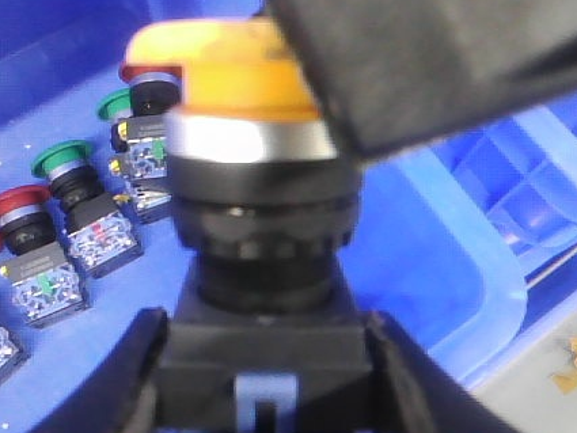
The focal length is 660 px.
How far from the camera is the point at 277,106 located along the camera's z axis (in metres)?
0.081

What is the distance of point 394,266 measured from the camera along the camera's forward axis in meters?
0.320

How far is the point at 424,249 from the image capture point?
28.0cm

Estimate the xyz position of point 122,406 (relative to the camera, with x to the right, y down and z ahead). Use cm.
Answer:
(-1.8, 2.0, 7.1)

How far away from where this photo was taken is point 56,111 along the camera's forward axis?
0.428 m

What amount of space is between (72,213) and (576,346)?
1.073m

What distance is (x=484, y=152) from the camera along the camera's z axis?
312mm

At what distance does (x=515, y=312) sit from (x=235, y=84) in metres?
0.194

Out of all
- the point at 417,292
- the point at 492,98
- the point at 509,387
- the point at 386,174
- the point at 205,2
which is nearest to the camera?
the point at 492,98

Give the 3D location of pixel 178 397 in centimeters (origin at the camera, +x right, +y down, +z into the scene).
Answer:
(-1.4, 2.3, 8.4)

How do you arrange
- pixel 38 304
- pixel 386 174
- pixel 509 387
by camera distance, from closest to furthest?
pixel 386 174
pixel 38 304
pixel 509 387

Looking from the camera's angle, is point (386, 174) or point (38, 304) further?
point (38, 304)

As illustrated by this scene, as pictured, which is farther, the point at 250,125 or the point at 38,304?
the point at 38,304

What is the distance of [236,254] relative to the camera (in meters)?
0.084

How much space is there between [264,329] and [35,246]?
321 mm

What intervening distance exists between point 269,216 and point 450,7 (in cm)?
3.1

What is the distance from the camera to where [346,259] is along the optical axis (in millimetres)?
372

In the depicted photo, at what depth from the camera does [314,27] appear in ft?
0.219

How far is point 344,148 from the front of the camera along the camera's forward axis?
70 millimetres

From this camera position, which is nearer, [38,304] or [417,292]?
[417,292]

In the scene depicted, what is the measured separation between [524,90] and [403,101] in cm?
1.2

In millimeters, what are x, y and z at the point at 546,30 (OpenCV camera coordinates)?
(26, -19, 67)
